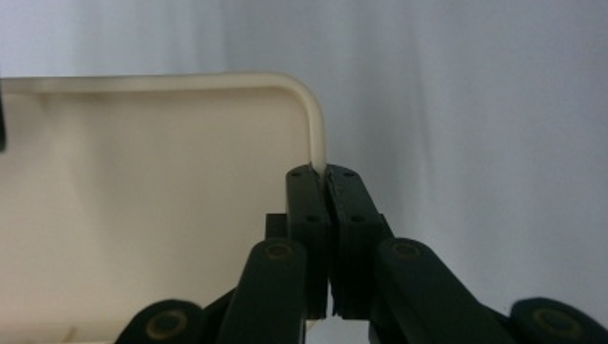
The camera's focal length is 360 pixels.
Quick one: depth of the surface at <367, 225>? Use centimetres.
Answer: Roughly 7.4 centimeters.
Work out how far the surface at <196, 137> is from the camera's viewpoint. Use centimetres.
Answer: Roughly 9.7 centimeters.
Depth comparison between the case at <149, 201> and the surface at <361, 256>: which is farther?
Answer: The case at <149, 201>.
